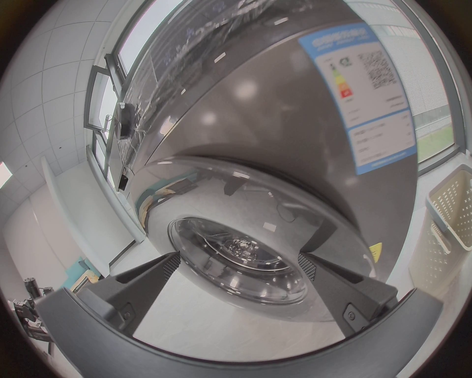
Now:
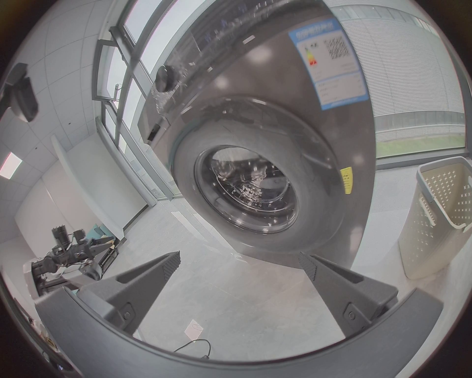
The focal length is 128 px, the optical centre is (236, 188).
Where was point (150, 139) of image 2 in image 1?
[121, 188]
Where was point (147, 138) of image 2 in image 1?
[118, 186]
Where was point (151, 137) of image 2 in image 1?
[121, 186]
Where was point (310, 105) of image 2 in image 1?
[339, 167]
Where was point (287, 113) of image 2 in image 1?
[299, 180]
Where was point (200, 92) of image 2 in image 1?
[163, 142]
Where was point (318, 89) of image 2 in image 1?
[354, 140]
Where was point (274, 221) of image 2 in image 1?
[274, 284]
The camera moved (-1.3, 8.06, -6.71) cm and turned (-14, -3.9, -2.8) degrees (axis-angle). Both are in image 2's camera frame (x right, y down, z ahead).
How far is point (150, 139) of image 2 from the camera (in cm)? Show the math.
Same point in image 1: (121, 188)
Lens distortion: too large to triangulate
Depth by eye ≈ 37.4 cm
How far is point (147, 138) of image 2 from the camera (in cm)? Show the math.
Same point in image 1: (118, 186)
Lens distortion: too large to triangulate
Depth by eye ≈ 37.0 cm
